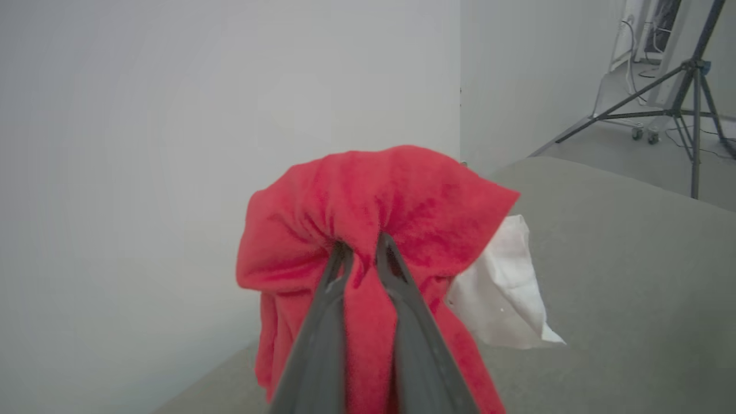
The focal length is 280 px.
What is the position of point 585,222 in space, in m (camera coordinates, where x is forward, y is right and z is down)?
(0.467, 0.362, 0.039)

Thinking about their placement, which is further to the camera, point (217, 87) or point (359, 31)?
point (359, 31)

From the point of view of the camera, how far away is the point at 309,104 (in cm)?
45.4

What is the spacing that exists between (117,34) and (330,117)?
28.4 centimetres

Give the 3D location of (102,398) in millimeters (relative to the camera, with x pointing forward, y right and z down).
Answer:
(462, -448, 340)

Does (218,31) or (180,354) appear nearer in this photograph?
(218,31)

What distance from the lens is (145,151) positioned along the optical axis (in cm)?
36.2

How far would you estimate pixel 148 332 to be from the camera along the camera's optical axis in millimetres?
464

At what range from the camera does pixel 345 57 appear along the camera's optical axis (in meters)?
0.449

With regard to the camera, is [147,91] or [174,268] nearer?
[147,91]

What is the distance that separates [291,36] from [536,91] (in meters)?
0.779

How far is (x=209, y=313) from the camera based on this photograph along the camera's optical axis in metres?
0.512

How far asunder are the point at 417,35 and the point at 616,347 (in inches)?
20.83

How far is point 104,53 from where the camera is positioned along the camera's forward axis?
302 millimetres

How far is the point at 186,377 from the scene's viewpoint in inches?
19.90

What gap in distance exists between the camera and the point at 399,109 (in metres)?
0.552

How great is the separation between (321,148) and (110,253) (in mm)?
340

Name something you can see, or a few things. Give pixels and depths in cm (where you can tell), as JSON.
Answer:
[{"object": "white sleeve", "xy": [505, 293]}, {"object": "red garment", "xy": [391, 202]}, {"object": "tripod", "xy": [685, 87], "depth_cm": 126.8}]
